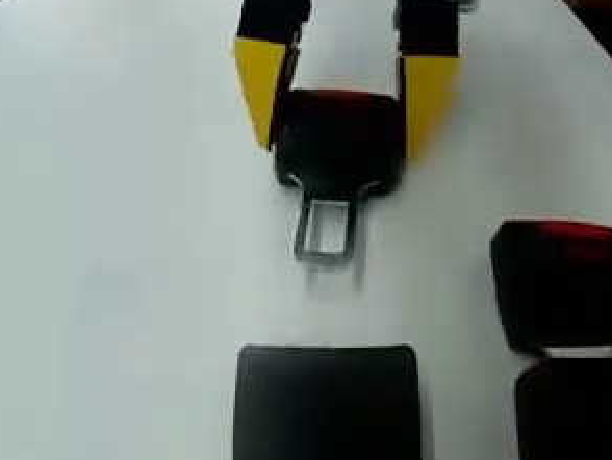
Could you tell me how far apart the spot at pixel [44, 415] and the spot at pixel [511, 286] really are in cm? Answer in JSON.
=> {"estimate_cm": 17.4}
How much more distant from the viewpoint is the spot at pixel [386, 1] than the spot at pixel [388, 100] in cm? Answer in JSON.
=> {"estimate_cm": 12.0}
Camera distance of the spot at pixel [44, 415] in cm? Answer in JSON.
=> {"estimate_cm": 13.3}
